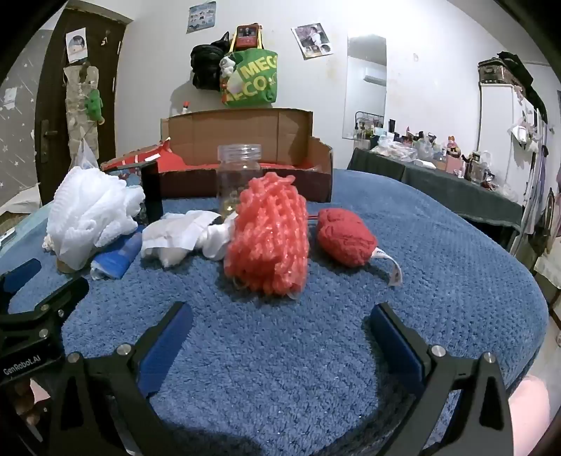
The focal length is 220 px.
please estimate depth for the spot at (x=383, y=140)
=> about 97.3 centimeters
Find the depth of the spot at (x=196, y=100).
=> about 112.4 centimeters
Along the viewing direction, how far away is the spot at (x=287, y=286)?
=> about 10.6 centimeters
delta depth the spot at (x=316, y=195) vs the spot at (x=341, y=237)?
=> about 12.5 centimeters
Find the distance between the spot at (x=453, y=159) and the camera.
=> about 101.5 centimeters
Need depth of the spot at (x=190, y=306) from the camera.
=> about 11.0 centimeters
